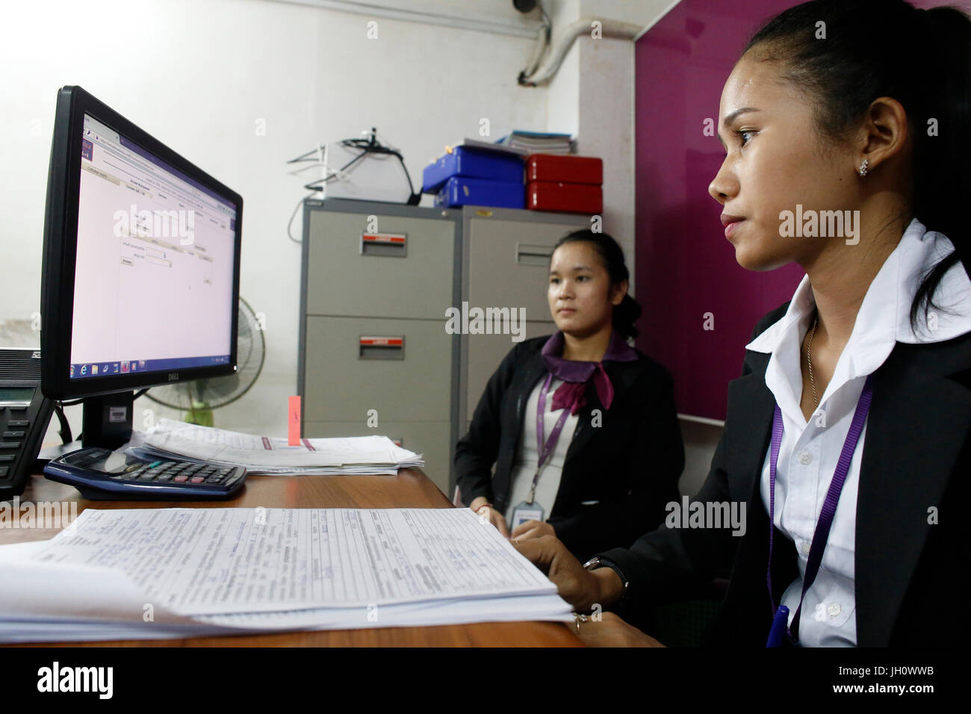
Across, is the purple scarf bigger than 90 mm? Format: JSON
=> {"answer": true}
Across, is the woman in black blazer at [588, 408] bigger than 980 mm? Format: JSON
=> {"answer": false}
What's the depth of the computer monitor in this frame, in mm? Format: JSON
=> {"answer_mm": 700}
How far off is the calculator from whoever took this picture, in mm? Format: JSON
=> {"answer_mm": 651}
